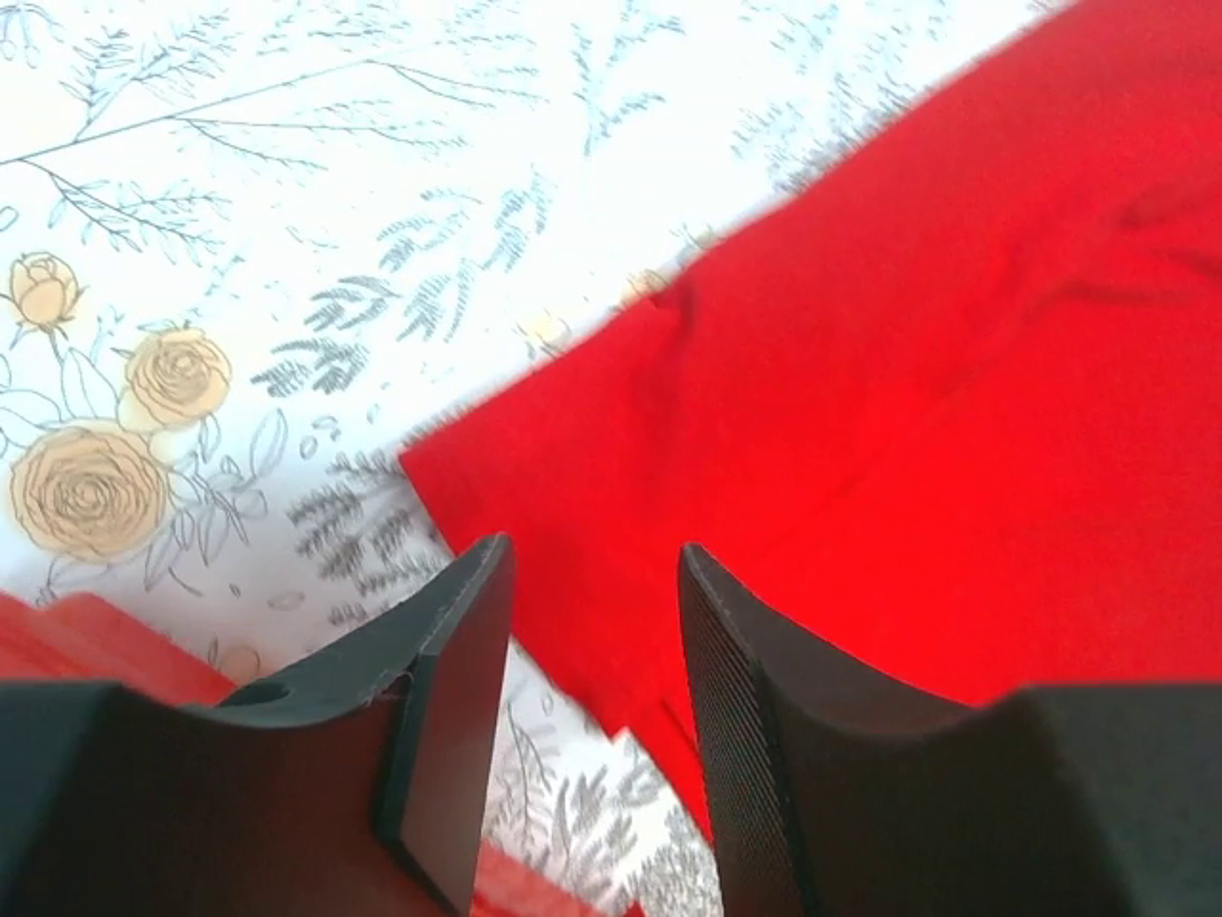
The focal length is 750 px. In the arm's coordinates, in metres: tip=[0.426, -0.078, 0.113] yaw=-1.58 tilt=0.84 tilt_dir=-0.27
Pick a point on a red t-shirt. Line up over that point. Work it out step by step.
Red t-shirt: at (927, 402)
Going straight down, the gripper lands at: (511, 500)
Offset right in the image ≈ 0.157 m
Offset up in the image ≈ 0.032 m
Image right, in the arm's axes = (cos(yaw), sin(yaw)) = (cos(-1.58), sin(-1.58)) = (-0.009, -1.000)
Image up, in the arm's axes = (-sin(yaw), cos(yaw)) = (1.000, -0.009)
Move = offset right × image right + offset up × image up = 0.157 × (-0.009, -1.000) + 0.032 × (1.000, -0.009) = (0.031, -0.157) m
New position = tip + move = (0.426, -0.078) + (0.031, -0.157) = (0.457, -0.235) m
Distance to move = √(0.031² + (-0.157)²) = 0.160 m
Lined up before the move (within 0.02 m)? 0.160 ≥ 0.02, so no
